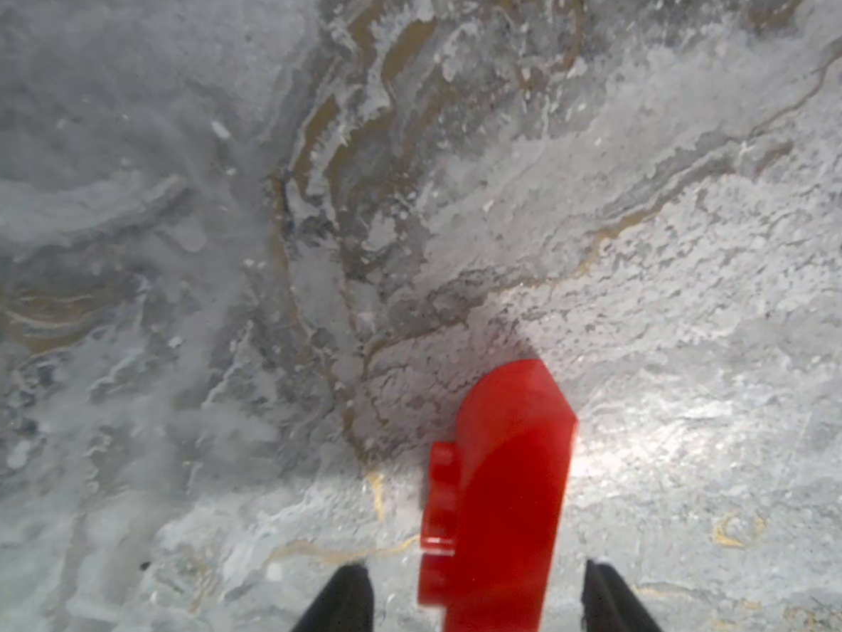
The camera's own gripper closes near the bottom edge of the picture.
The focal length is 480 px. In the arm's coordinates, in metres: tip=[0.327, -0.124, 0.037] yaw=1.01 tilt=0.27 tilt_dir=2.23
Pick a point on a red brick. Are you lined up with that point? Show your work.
Red brick: at (501, 495)
Where the gripper would land: (479, 594)
Gap right in the picture ≈ 0.003 m
Gap up in the picture ≈ 0.025 m
Picture right, in the arm's axes = (cos(yaw), sin(yaw)) = (cos(1.01), sin(1.01)) = (0.532, 0.847)
Picture up, in the arm's axes = (-sin(yaw), cos(yaw)) = (-0.847, 0.532)
Move = gap right × picture right + gap up × picture up = 0.003 × (0.532, 0.847) + 0.025 × (-0.847, 0.532) = (-0.020, 0.016) m
New position = tip + move = (0.327, -0.124) + (-0.020, 0.016) = (0.307, -0.108) m
Length of the move = √((-0.020)² + 0.016²) = 0.026 m
Lined up (within 0.02 m)? 0.026 ≥ 0.02, so no
